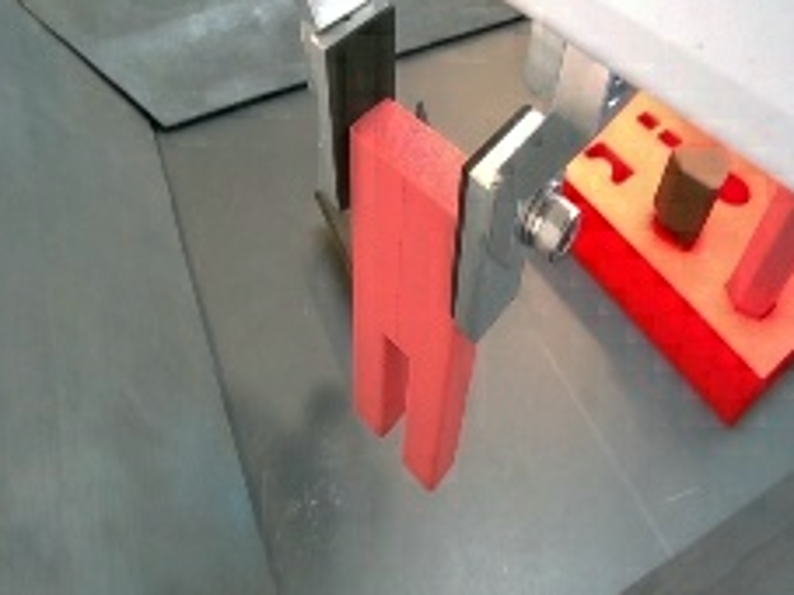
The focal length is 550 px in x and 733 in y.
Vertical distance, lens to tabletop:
0.36 meters
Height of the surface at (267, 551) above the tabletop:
0.00 meters
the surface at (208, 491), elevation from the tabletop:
0.03 meters
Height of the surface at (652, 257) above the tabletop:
0.05 meters
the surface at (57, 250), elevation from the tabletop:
0.09 meters
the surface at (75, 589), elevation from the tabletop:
0.09 meters
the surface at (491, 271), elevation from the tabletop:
0.27 meters
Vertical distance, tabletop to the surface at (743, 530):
0.02 meters
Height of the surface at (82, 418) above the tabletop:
0.08 meters
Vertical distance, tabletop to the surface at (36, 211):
0.09 meters
